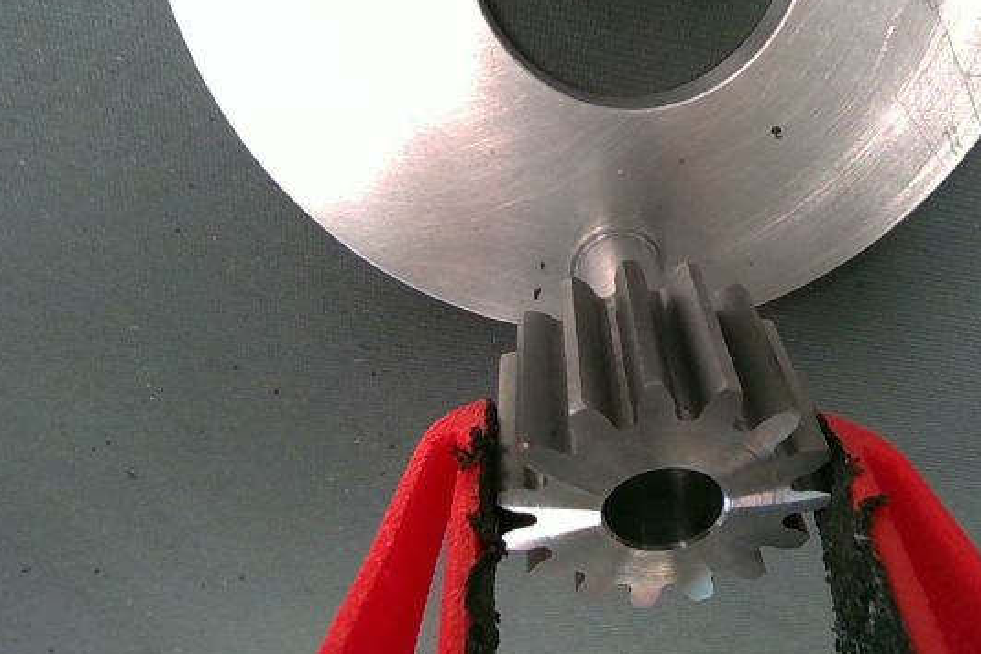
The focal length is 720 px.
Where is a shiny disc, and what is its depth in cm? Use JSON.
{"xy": [393, 90], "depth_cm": 10.9}
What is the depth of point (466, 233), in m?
0.122
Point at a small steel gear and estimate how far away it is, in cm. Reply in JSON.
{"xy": [650, 447], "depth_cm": 8.0}
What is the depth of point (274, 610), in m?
0.169
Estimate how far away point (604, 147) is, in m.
0.117
